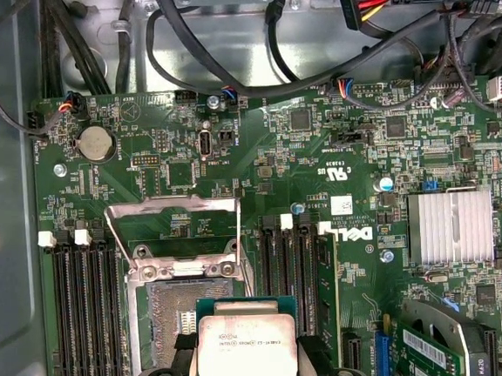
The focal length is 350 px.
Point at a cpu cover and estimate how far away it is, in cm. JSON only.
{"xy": [182, 268], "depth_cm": 20.1}
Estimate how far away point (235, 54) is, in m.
0.221
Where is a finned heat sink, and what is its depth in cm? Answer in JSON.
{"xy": [450, 228], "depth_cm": 19.9}
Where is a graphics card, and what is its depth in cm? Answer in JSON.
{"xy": [445, 349], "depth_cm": 14.8}
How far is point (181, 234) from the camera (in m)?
0.208
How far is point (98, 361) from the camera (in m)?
0.207
